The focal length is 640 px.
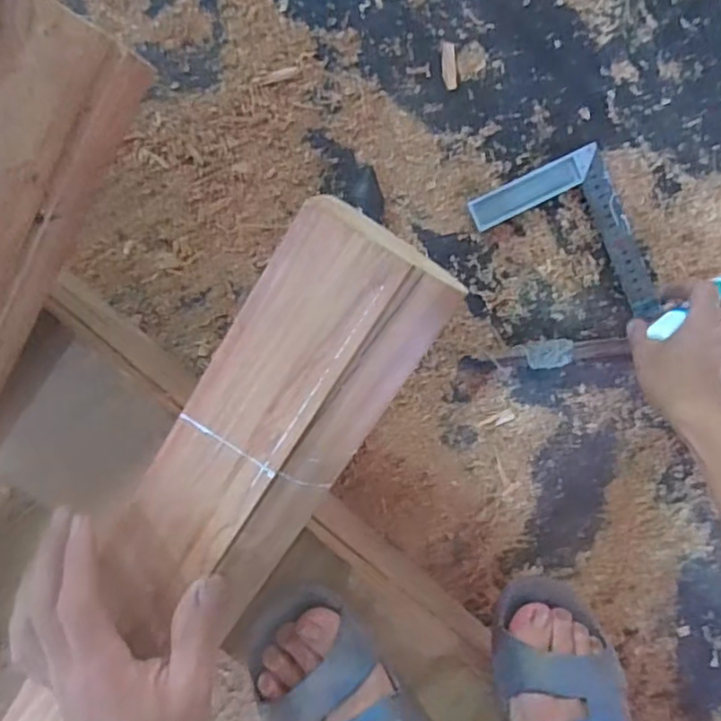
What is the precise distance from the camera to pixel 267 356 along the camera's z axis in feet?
1.10

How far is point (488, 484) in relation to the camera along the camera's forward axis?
0.66 meters

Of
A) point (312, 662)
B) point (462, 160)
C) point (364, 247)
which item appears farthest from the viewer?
point (462, 160)

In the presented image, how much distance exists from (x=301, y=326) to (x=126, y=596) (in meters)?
0.21

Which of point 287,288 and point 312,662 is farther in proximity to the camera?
point 312,662

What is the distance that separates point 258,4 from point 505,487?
52.9 cm

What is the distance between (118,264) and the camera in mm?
624

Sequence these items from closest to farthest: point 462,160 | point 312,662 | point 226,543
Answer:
point 226,543 < point 312,662 < point 462,160

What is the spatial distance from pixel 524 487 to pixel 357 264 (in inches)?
16.66

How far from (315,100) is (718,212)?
411 mm

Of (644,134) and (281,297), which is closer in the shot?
(281,297)

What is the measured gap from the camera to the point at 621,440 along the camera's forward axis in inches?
26.00

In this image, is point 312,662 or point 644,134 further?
point 644,134

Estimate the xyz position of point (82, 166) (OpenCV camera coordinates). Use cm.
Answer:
(-16.2, -11.4, 37.2)

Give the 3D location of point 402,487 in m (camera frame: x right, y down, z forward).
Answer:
(0.043, 0.131, 0.655)

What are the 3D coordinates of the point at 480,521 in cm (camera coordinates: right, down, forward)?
(12.4, 16.7, 66.1)

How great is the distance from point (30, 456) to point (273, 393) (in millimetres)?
259

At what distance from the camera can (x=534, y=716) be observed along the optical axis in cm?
45.9

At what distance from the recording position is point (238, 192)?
0.61m

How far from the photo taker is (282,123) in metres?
0.61

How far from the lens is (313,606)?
18.41 inches

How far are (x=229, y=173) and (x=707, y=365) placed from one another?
0.46 meters

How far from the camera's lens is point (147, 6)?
1.950 feet
